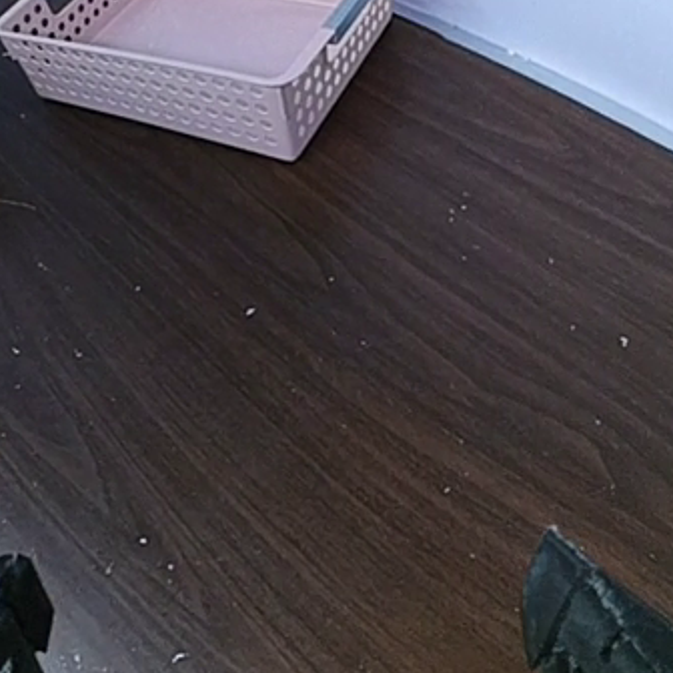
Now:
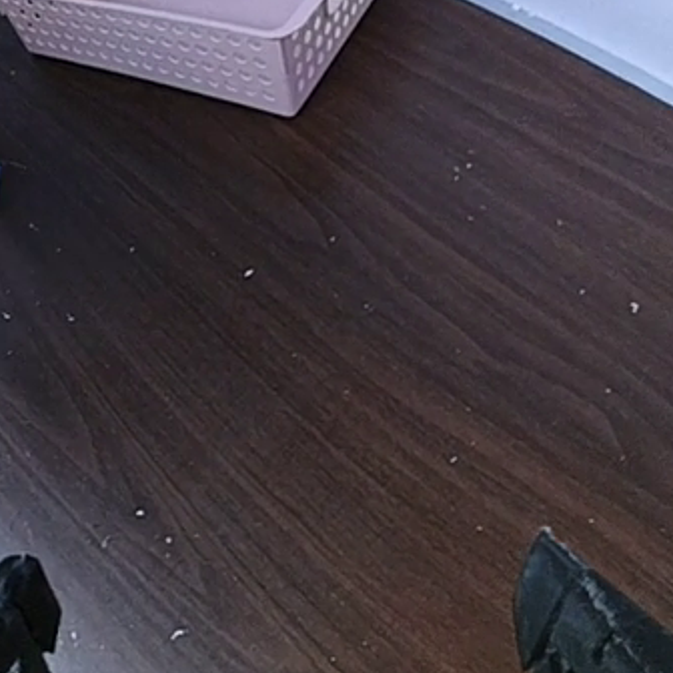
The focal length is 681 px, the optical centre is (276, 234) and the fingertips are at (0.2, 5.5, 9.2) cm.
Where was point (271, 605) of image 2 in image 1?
[270, 630]
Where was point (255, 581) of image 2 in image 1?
[254, 607]
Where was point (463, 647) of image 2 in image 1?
[456, 671]
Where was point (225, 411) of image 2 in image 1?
[226, 443]
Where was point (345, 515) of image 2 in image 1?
[342, 543]
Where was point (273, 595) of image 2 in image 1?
[271, 620]
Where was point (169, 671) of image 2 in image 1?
out of view
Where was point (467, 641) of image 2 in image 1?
[460, 665]
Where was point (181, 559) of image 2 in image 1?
[182, 585]
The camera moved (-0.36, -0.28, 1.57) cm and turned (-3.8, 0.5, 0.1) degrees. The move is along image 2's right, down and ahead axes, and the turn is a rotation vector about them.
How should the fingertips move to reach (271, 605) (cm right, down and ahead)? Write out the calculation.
Match in image 1: (270, 630)
Lens distortion: too large to triangulate
Depth by eye ≈ 29.2 cm
Right of the camera ≈ -0.2 cm
Down from the camera ≈ 17.7 cm
From the fingertips = (right, down, depth) − fingertips = (-0.2, 17.7, 29.2) − (0.2, 5.5, 9.2) = (-0.4, 12.2, 20.0) cm
Between the fingers? no
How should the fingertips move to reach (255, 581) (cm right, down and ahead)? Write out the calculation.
Match in image 1: (254, 607)
Lens distortion: too large to triangulate
Depth by eye ≈ 30.0 cm
Right of the camera ≈ -1.0 cm
Down from the camera ≈ 16.8 cm
From the fingertips = (right, down, depth) − fingertips = (-1.0, 16.8, 30.0) − (0.2, 5.5, 9.2) = (-1.2, 11.3, 20.8) cm
Between the fingers? no
